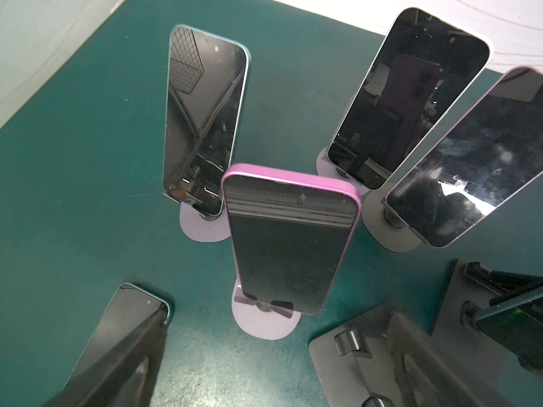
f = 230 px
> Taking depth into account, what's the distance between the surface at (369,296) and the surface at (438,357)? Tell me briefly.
Around 8.7 inches.
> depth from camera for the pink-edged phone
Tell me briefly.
Roughly 5.6 inches from the viewpoint.
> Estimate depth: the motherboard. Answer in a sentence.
No motherboard in view, so I can't say.
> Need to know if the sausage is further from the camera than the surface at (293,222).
I can't answer that: there isn't a sausage in the photo.
